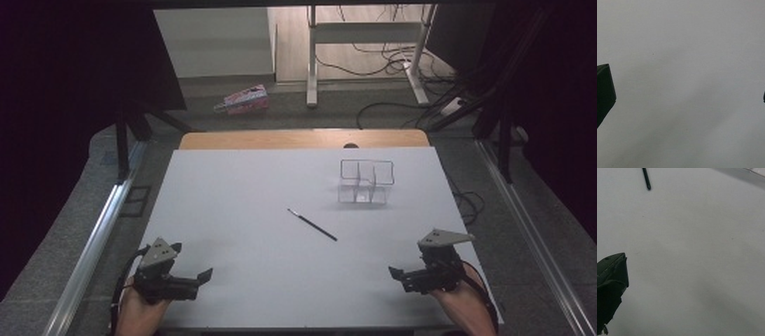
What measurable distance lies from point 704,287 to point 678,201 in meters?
0.118

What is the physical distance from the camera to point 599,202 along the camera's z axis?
21.4 cm

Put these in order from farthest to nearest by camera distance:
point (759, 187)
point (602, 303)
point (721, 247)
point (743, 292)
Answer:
point (759, 187) → point (721, 247) → point (743, 292) → point (602, 303)

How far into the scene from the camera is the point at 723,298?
146 millimetres

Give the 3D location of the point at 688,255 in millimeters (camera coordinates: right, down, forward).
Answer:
(8, 4, 168)

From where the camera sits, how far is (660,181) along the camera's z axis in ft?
0.729

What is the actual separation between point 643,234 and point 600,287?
12.6 centimetres

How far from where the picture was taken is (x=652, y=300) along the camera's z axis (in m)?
0.151

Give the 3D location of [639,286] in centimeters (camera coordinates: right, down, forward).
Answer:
(-4.3, 3.6, 15.8)

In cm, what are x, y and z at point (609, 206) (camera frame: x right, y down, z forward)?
(-9.8, -6.2, 20.9)

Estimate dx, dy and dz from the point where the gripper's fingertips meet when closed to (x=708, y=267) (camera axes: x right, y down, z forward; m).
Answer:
(0.018, 0.007, 0.048)

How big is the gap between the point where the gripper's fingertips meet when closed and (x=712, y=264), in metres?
0.054

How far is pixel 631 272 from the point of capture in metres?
0.165

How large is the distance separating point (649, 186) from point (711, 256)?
13.6 cm

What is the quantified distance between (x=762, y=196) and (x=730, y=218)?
0.056 metres

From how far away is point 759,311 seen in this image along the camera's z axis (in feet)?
0.455

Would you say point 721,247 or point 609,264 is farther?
point 721,247

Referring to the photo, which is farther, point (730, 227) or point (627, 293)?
point (730, 227)

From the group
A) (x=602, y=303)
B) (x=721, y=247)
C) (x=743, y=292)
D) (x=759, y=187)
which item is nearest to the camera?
(x=602, y=303)

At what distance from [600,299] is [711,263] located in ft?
0.387

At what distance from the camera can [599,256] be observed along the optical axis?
17.7cm

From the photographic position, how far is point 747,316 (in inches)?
5.41

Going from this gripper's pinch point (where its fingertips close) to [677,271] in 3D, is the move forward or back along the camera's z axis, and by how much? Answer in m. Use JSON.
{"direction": "forward", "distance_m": 0.049}

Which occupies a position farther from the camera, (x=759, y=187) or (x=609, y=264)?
(x=759, y=187)

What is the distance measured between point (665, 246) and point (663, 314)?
0.072 metres

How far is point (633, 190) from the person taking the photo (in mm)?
219

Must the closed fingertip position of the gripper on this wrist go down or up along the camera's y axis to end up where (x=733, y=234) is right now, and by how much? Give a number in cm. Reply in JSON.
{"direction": "up", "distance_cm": 2.9}
